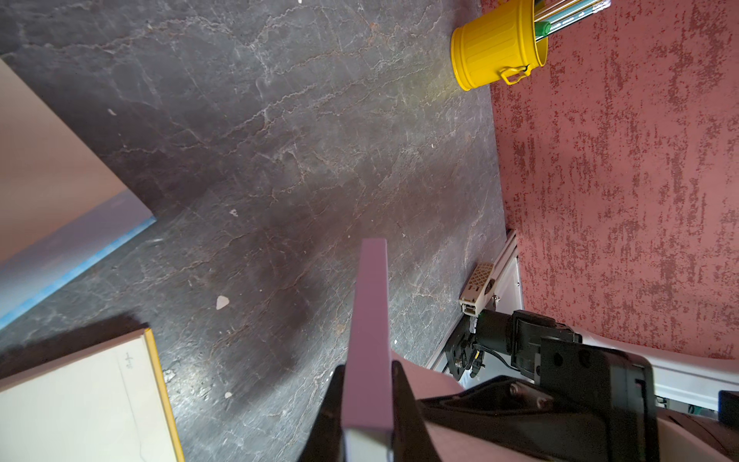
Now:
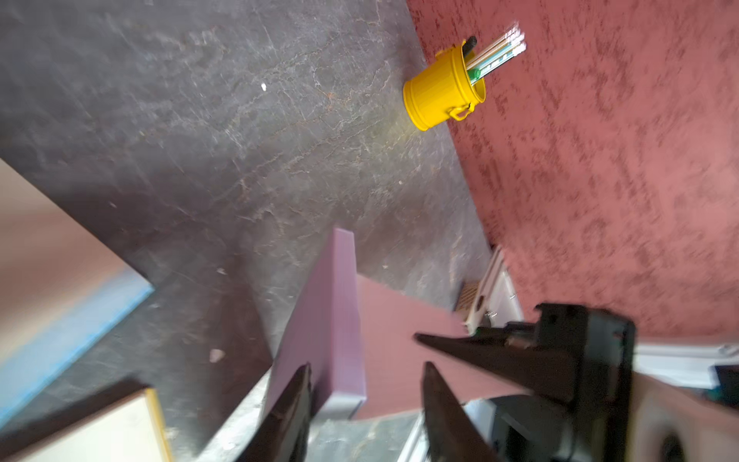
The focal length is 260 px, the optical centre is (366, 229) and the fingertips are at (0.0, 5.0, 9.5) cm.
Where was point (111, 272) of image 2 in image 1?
[110, 194]
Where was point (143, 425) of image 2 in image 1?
[140, 367]
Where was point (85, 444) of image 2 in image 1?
[74, 379]
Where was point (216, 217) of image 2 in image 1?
[232, 149]
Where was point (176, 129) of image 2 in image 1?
[192, 29]
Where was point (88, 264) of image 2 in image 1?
[83, 180]
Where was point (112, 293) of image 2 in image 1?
[109, 218]
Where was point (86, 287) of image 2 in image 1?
[78, 207]
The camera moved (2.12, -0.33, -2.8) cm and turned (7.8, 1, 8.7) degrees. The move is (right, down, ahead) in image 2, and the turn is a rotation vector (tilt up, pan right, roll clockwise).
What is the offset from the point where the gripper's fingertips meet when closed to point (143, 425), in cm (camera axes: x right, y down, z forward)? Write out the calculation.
Match in image 1: (140, 367)
Lens distortion: small, but non-square pixels can throw off triangulation
Depth by eye ~ 15.5 cm
Right of the camera ~ -13.4 cm
Down from the camera ~ 11.0 cm
Offset = (right, down, depth) - fingertips = (-13.4, 11.0, 15.5) - (0.0, 5.0, 9.5) = (-13.4, 6.0, 6.0) cm
Between the fingers? no
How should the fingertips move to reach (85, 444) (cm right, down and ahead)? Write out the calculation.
Match in image 1: (74, 379)
Lens distortion: small, but non-square pixels can throw off triangulation
Depth by eye ~ 13.8 cm
Right of the camera ~ -15.0 cm
Down from the camera ~ 10.7 cm
Offset = (right, down, depth) - fingertips = (-15.0, 10.7, 13.8) - (0.0, 5.0, 9.5) = (-15.0, 5.7, 4.3) cm
Between the fingers? no
